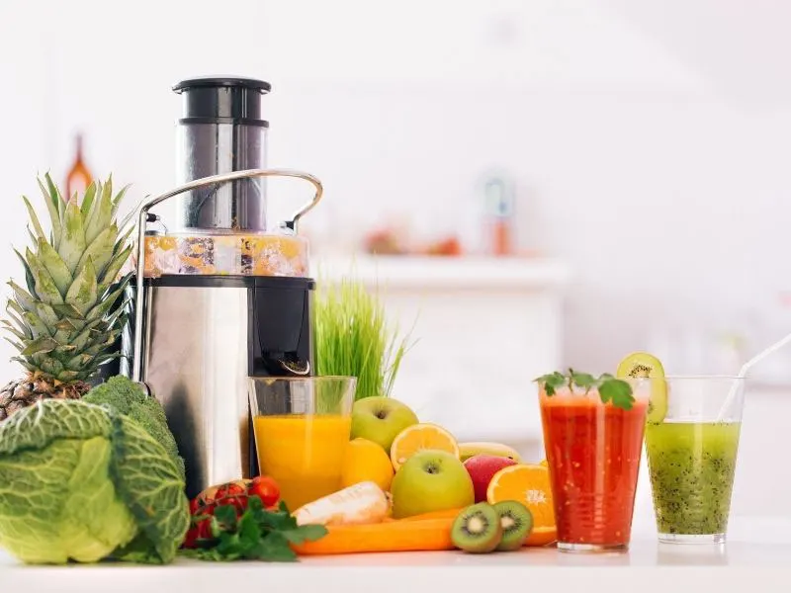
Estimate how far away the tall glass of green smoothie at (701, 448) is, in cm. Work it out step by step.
Endpoints: (699, 376), (681, 542)
Actual span ≈ 16.8 cm
Span in the image = √((699 - 681)² + (542 - 376)²) = 167 px
Focal length ≈ 1210 px
Distance from the camera = focal length × actual span / span in the image = 1210 × 16.8 / 167 = 121.7 cm
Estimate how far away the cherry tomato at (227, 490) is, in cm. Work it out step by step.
Endpoints: (214, 492), (244, 487)
Actual span ≈ 3.0 cm
Span in the image = √((244 - 214)² + (492 - 487)²) = 30 px
Distance from the camera = focal length × actual span / span in the image = 1210 × 3.0 / 30 = 121.0 cm
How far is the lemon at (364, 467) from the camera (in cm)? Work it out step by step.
Endpoints: (357, 438), (357, 483)
Actual span ≈ 5.1 cm
Span in the image = 483 - 438 = 45 px
Distance from the camera = focal length × actual span / span in the image = 1210 × 5.1 / 45 = 137.1 cm
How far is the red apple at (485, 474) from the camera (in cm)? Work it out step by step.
Endpoints: (463, 463), (515, 463)
Actual span ≈ 5.9 cm
Span in the image = 515 - 463 = 52 px
Distance from the camera = focal length × actual span / span in the image = 1210 × 5.9 / 52 = 137.3 cm
